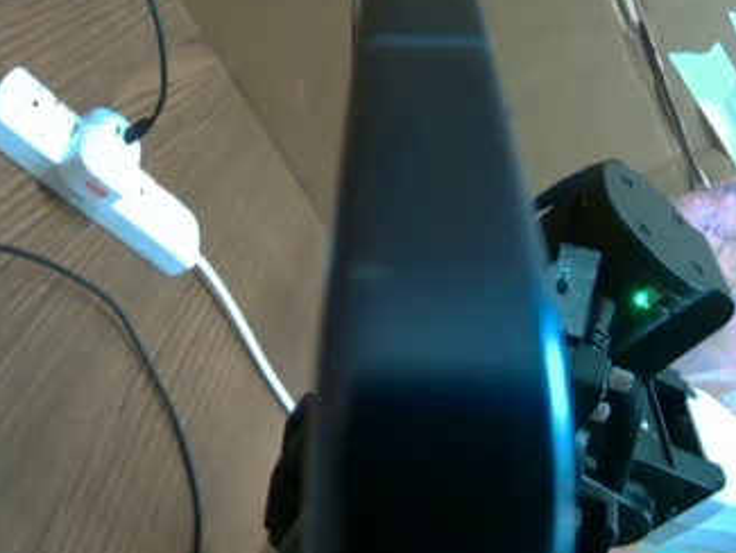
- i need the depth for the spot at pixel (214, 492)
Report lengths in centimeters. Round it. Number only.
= 58
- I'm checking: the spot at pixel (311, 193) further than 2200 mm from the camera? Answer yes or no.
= No.
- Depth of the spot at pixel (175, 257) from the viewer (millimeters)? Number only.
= 609
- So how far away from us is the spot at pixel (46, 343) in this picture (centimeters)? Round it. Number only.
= 48
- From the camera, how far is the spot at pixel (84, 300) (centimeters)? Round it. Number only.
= 53
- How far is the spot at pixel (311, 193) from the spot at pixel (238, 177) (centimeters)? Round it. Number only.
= 16
